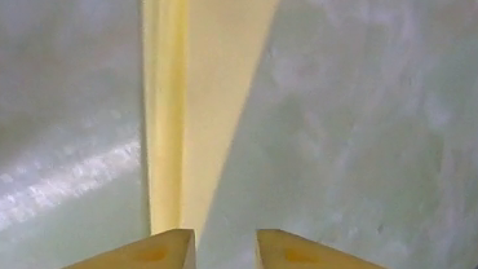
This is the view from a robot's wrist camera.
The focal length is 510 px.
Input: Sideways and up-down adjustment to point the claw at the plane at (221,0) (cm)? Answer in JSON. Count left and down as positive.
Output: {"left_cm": 0, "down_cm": -2}
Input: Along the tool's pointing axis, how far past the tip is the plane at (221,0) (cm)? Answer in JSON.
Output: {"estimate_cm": 6}
